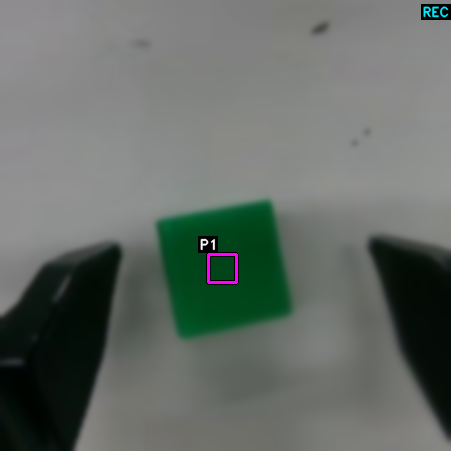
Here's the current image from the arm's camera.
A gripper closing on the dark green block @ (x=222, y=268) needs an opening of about 2.9 cm.
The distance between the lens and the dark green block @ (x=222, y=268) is 8.9 cm.
